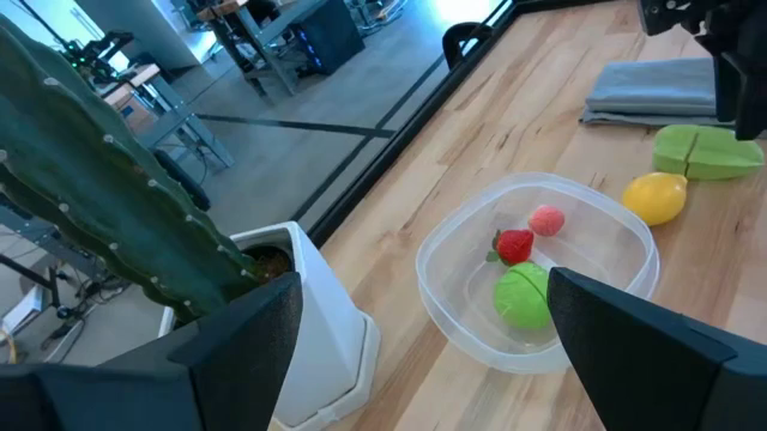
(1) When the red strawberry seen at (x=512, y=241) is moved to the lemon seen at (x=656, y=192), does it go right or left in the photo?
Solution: right
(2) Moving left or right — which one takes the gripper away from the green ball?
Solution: left
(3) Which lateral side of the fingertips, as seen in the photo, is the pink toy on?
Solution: right
